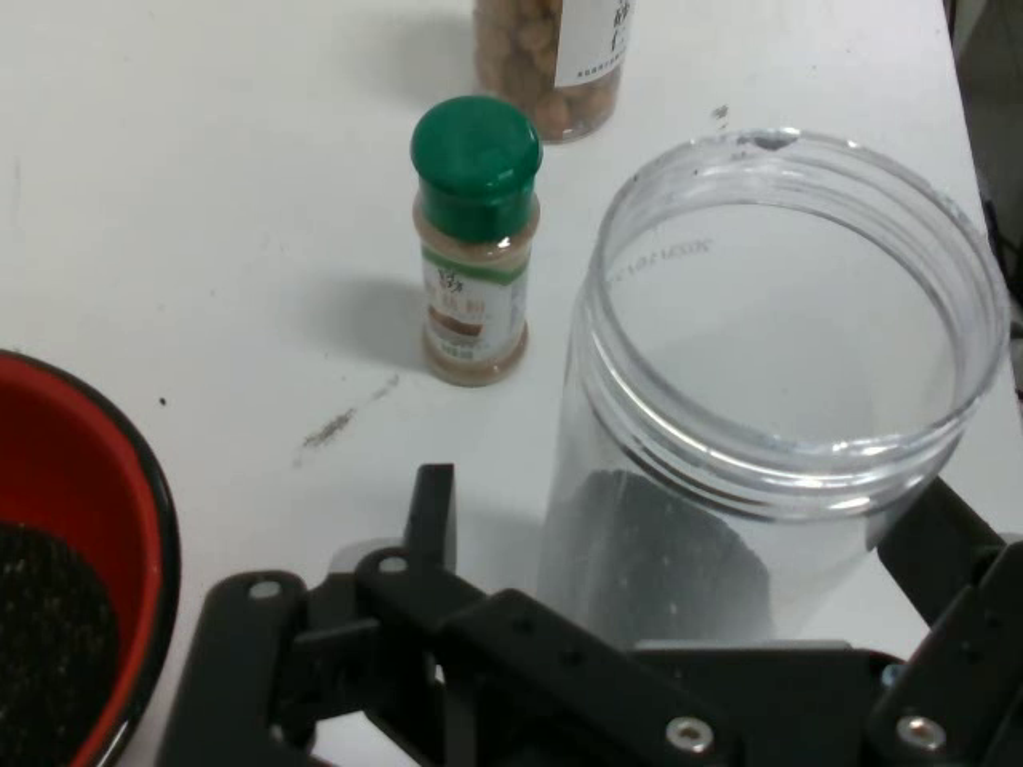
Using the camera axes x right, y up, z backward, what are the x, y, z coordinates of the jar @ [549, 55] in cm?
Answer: 1.4, 12.4, -36.7
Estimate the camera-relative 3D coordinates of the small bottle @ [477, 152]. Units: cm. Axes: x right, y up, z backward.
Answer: -1.0, 6.2, -26.1
